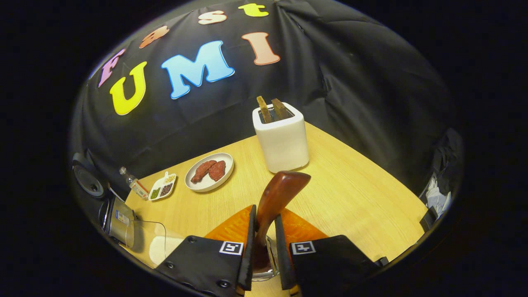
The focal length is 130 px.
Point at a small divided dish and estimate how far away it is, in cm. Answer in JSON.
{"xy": [163, 187], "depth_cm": 43.5}
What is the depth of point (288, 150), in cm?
32.7
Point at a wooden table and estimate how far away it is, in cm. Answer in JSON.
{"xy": [350, 189], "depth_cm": 25.2}
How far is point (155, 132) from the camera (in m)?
0.560
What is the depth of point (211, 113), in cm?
65.9
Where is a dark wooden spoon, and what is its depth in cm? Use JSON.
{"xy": [282, 189], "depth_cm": 9.9}
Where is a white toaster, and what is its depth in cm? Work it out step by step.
Location: (281, 138)
Endpoints: (259, 142), (305, 132)
Size in the image = sqrt((305 - 259)^2 + (142 - 132)^2) = 47 px
True size: about 11.4 cm
Distance = focal length * true size / size in the image = 130 * 11.4 / 47 = 31.5 cm
